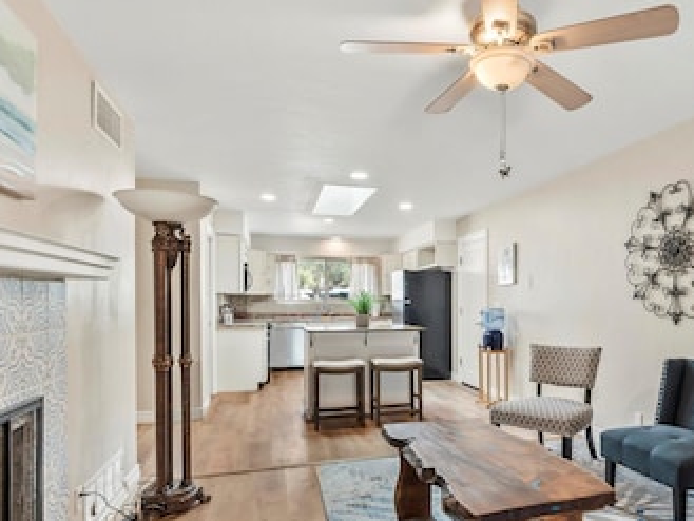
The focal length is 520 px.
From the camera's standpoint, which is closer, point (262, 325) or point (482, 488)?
point (482, 488)

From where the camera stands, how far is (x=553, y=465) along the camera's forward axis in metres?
2.05

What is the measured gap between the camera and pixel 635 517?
249cm

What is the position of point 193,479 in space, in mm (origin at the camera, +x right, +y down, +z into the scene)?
(-915, 1405, 3561)

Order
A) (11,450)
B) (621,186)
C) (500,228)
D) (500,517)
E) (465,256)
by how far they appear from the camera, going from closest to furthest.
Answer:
(500,517), (11,450), (621,186), (500,228), (465,256)

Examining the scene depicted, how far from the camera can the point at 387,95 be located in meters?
2.94

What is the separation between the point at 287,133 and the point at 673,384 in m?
2.98

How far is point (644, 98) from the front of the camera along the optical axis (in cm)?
270

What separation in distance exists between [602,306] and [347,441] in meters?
2.38

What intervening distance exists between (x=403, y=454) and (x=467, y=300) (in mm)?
4694

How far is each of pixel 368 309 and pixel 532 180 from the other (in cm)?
211

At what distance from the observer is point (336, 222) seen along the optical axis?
25.9 feet

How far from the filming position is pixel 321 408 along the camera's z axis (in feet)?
17.0

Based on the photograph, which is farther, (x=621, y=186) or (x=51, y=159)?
(x=621, y=186)

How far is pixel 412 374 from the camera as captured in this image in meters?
5.10

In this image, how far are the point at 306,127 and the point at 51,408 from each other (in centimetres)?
212

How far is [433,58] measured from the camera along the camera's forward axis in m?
2.42

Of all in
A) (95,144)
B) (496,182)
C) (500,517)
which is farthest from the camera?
(496,182)

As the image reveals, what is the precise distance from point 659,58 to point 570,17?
2.12 feet

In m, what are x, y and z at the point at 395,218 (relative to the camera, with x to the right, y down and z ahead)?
(0.76, -0.57, 7.28)

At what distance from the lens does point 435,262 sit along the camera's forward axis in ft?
24.6

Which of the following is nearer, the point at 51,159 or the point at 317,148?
the point at 51,159

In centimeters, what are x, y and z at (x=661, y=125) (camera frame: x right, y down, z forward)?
(209, -90, 312)
